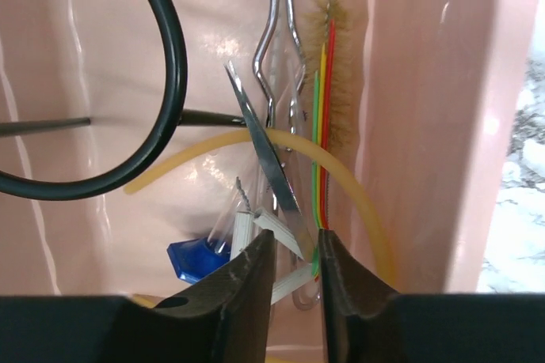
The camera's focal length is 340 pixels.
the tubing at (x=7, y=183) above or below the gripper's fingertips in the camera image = Above.
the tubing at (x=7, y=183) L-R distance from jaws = Left: 0.083 metres.
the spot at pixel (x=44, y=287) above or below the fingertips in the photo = Below.
